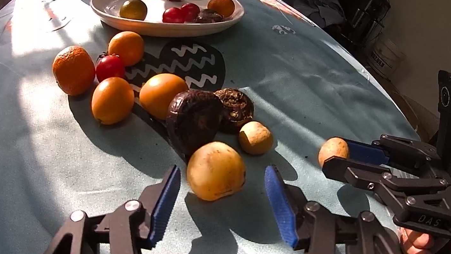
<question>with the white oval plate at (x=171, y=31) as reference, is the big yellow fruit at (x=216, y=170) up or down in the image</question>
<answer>down</answer>
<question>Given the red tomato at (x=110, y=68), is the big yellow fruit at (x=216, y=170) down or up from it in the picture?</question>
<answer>down</answer>
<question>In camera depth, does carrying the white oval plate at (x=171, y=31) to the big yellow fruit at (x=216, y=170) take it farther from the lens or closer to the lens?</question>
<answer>closer</answer>
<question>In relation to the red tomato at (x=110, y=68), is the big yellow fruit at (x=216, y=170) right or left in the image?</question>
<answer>right</answer>
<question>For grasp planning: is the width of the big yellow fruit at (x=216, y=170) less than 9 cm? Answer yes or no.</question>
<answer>Yes</answer>
